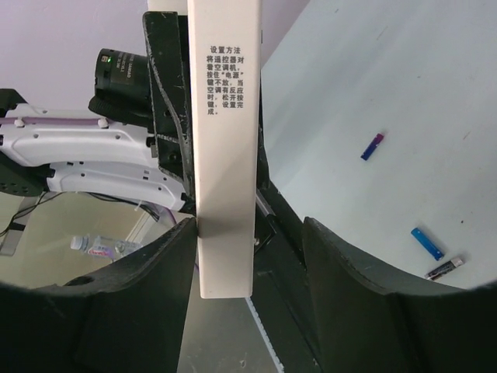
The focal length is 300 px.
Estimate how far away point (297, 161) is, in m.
0.552
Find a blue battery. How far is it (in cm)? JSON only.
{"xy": [420, 236], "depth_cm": 36.3}
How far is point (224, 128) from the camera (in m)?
0.132
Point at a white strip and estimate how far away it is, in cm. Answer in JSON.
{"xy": [223, 26], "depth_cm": 11.8}
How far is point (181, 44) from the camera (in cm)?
19.1
